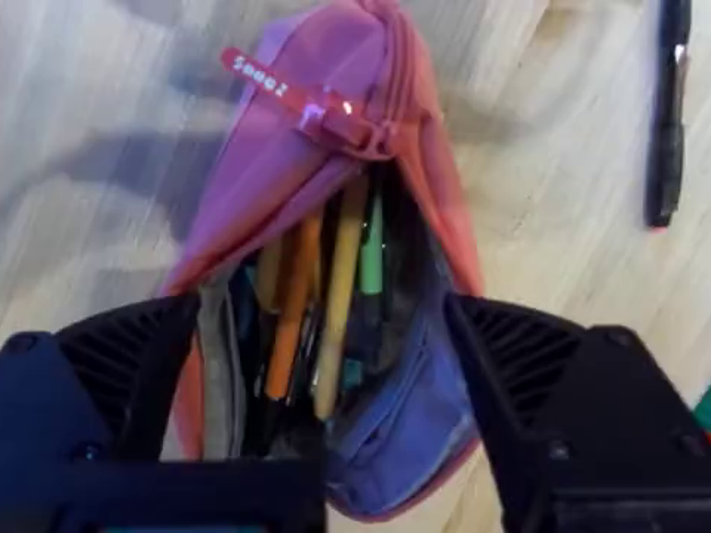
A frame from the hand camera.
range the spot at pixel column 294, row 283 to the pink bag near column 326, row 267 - 0.7 in
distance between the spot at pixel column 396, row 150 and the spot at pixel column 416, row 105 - 0.6 in
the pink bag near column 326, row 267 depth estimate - 9.6 in
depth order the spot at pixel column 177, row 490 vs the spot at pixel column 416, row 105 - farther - The spot at pixel column 416, row 105
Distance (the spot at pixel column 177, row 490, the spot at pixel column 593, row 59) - 11.1 in
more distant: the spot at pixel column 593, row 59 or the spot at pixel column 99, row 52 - The spot at pixel column 593, row 59
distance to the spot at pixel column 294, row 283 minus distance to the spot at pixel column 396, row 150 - 2.1 in
